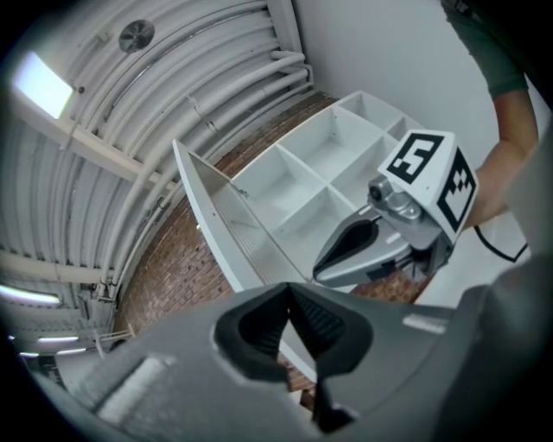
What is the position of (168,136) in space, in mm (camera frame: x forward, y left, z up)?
(642, 757, 567)

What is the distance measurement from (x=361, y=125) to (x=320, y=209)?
0.483 m

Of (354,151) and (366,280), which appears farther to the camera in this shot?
(354,151)

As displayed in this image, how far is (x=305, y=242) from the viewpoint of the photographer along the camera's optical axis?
63.0cm

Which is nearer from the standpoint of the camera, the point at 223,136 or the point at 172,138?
the point at 172,138

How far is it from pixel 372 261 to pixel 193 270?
1.113 meters

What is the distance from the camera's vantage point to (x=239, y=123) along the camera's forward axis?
0.915m

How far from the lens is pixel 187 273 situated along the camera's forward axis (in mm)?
860

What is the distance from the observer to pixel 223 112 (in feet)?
2.484

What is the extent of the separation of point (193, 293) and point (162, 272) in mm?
491

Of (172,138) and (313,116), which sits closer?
(313,116)

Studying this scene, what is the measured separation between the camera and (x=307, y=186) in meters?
0.636

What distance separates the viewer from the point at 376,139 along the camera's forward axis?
452 mm

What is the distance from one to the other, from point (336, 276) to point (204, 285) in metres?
0.994

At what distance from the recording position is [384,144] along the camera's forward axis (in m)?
0.469

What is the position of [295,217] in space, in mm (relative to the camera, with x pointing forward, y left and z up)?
(481, -61, 9)

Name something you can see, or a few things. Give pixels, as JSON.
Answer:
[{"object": "door", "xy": [227, 231]}]

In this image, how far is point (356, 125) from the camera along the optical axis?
0.529 m
